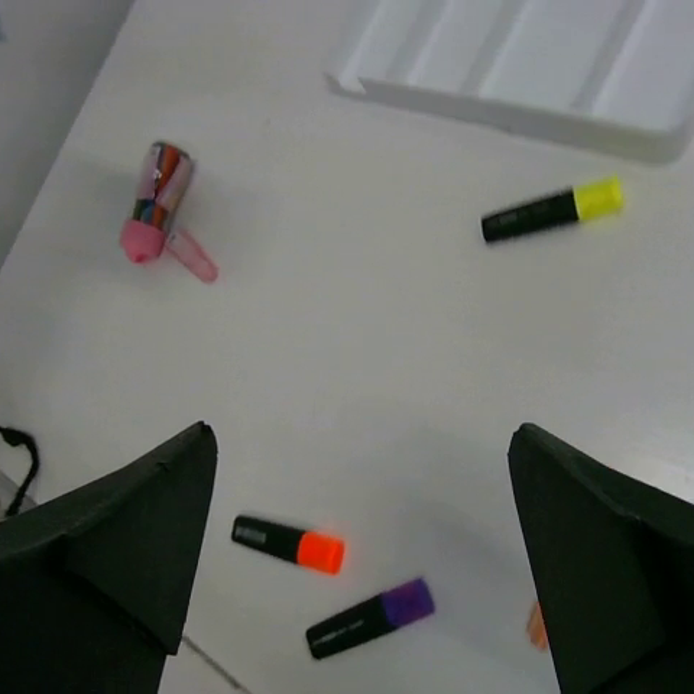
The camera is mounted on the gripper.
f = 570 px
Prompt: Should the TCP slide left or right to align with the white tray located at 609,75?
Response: The white tray located at 609,75? right.

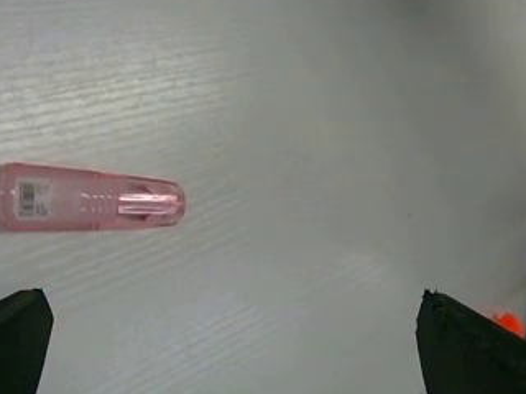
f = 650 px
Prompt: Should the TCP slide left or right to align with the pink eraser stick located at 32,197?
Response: The pink eraser stick located at 32,197? left.

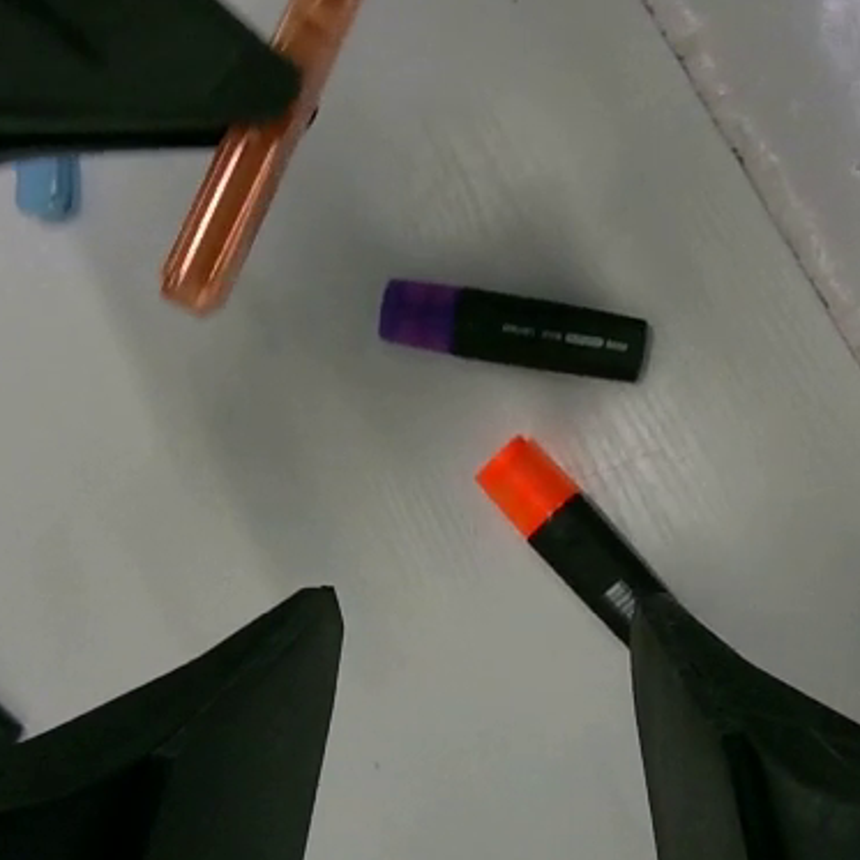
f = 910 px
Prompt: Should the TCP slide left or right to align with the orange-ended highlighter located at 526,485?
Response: The orange-ended highlighter located at 526,485? right.

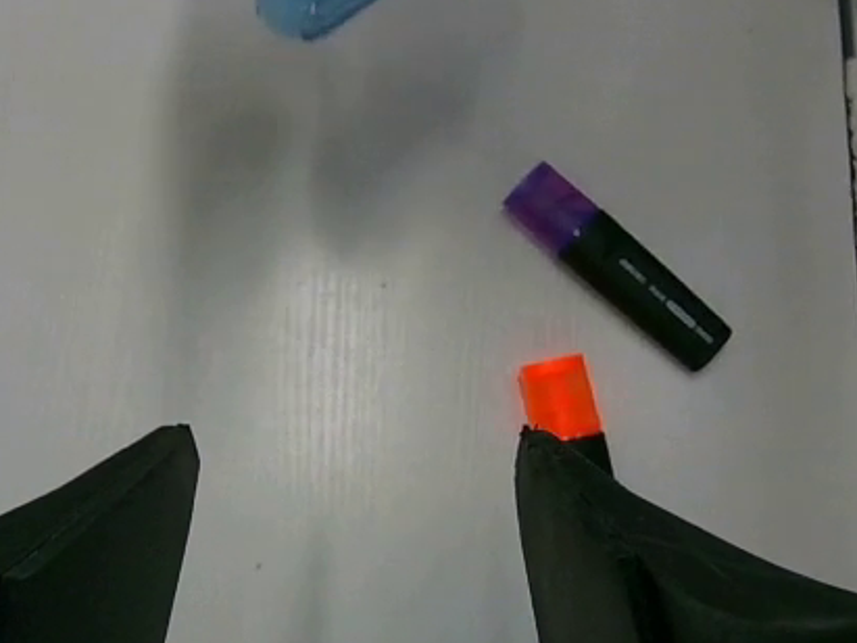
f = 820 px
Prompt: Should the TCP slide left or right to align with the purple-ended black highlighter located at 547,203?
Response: The purple-ended black highlighter located at 547,203? right.

